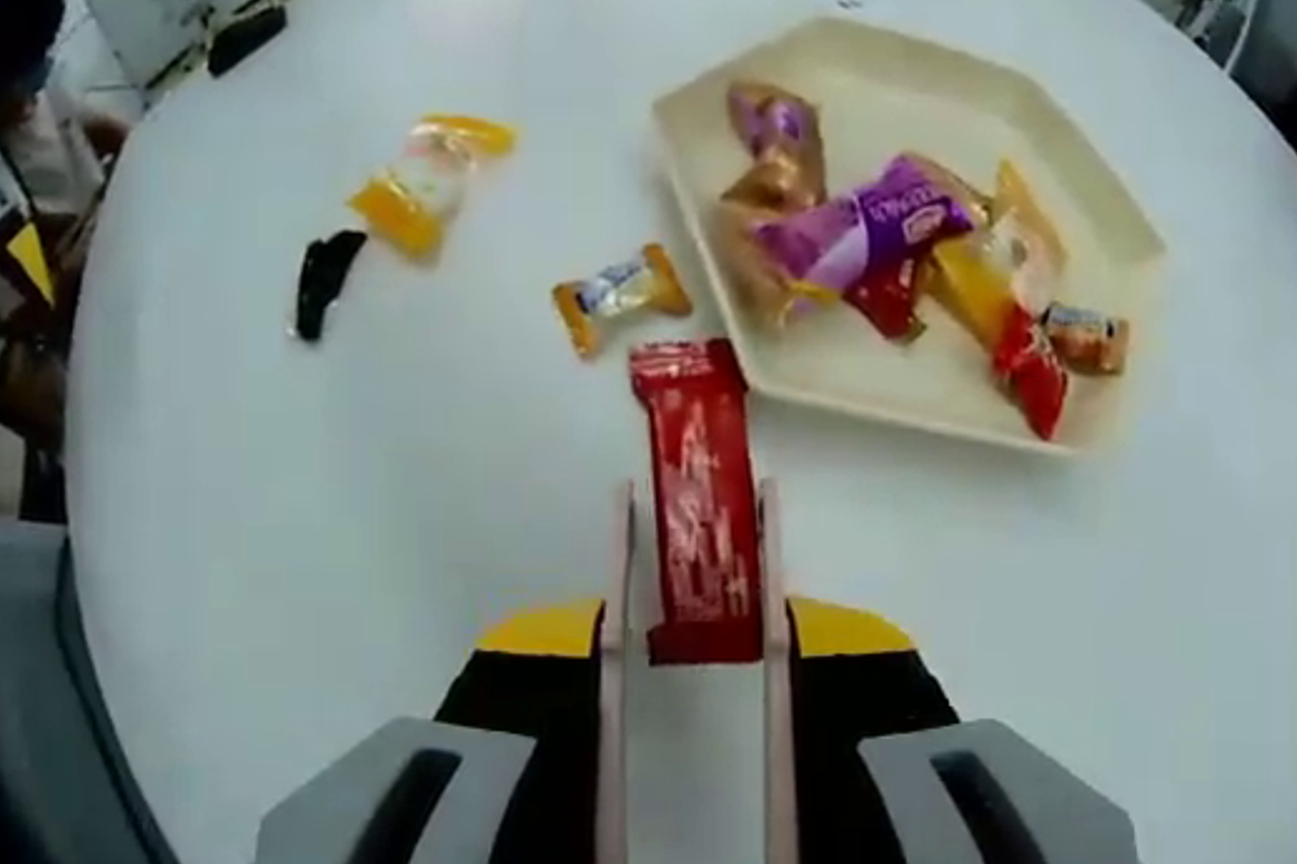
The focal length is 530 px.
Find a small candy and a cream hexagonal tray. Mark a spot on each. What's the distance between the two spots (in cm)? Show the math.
Small candy: at (634, 286), depth ≈ 17.3 cm
Cream hexagonal tray: at (892, 93), depth ≈ 22.3 cm
Offset in the image plane ≈ 15.5 cm
Depth offset = 22.3 - 17.3 = 5.0 cm
Total distance = √(offset in the image plane² + depth offset²) = √(15.5² + 5.0²) = 16.3 cm
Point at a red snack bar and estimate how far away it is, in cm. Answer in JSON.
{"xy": [684, 381], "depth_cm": 15.4}
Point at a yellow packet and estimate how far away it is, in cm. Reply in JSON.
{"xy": [406, 201], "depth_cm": 17.8}
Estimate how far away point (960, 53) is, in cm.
20.4
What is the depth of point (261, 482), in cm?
14.6
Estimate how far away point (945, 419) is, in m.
0.154
